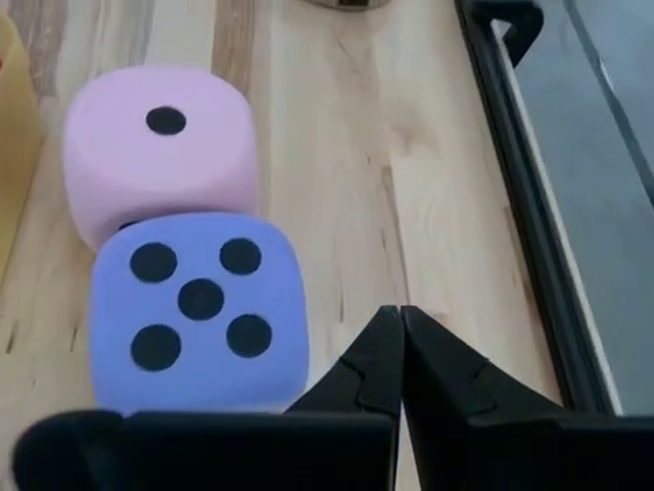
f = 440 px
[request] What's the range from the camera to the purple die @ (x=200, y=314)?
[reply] 0.17 meters
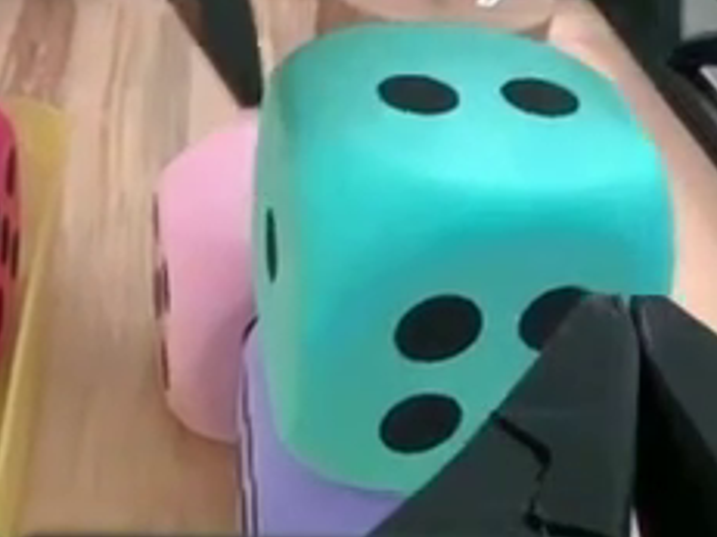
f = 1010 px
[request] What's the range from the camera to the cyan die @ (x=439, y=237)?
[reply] 0.19 meters
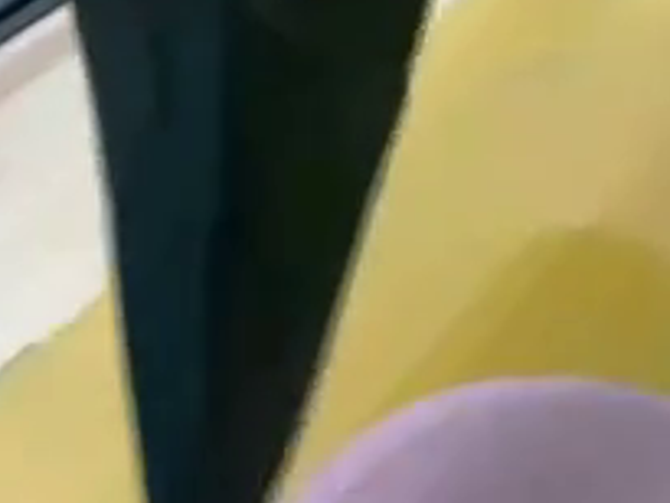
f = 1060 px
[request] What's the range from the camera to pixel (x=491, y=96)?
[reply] 0.29 meters
